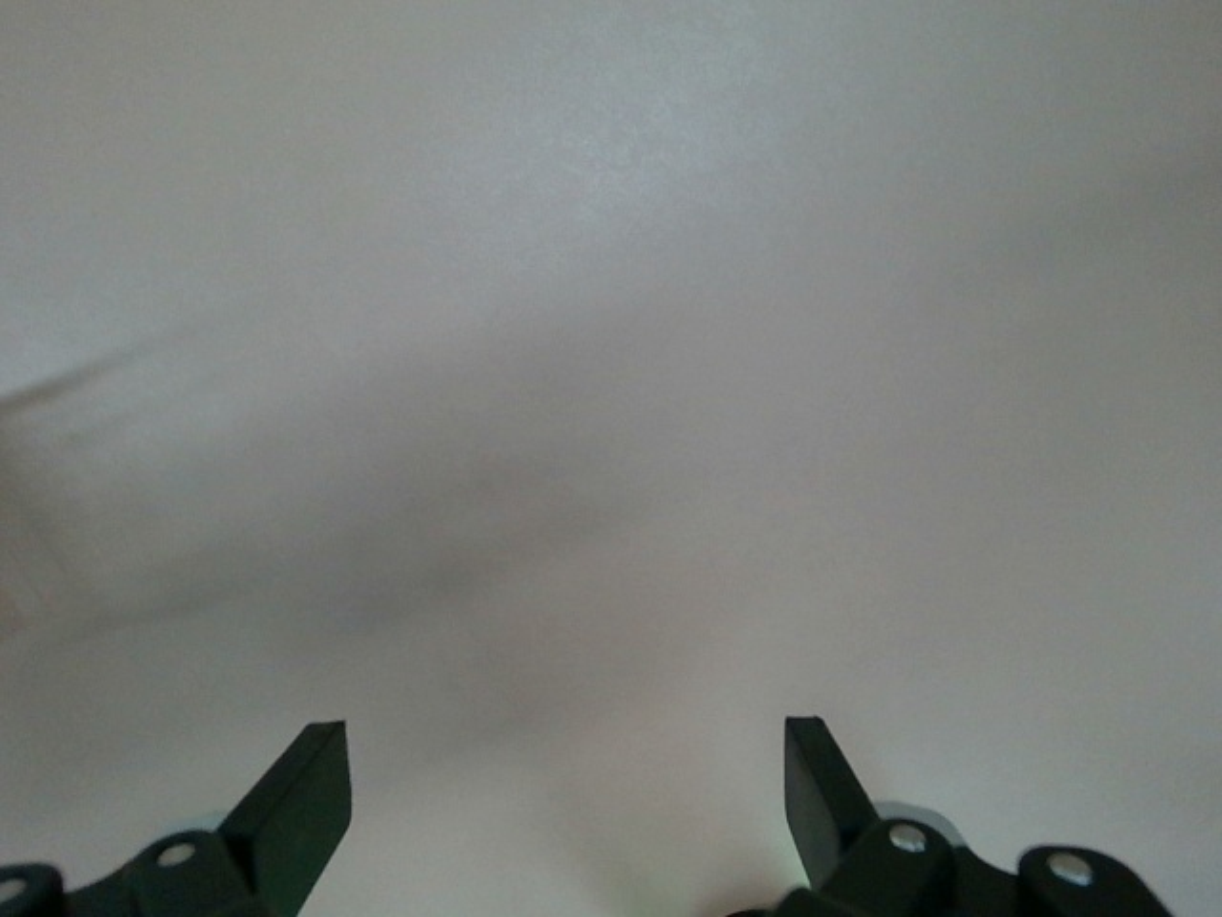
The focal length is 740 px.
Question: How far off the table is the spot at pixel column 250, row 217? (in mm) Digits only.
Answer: 0

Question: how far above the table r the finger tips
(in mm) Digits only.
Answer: 364

